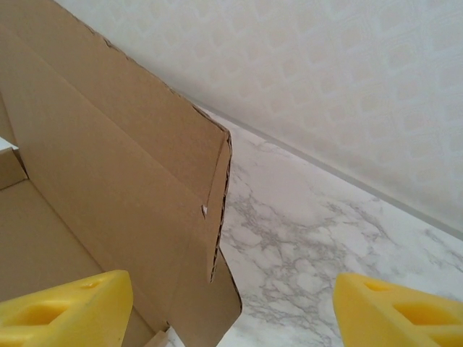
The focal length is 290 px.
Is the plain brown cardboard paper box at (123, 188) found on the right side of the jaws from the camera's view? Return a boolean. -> false
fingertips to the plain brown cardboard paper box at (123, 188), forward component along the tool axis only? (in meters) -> 0.098 m
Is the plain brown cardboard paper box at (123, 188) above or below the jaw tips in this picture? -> above
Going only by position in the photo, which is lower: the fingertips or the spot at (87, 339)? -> the spot at (87, 339)
